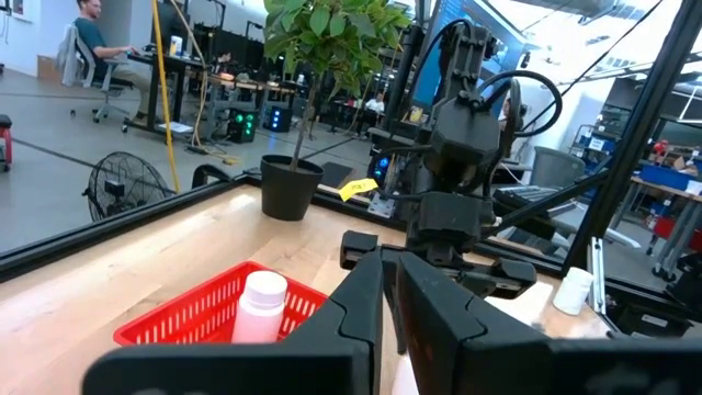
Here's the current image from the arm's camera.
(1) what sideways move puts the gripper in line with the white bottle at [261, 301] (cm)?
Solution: left by 8.8
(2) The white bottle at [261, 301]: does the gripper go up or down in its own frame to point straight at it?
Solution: down
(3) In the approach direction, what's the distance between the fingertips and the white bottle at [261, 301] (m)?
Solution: 0.155
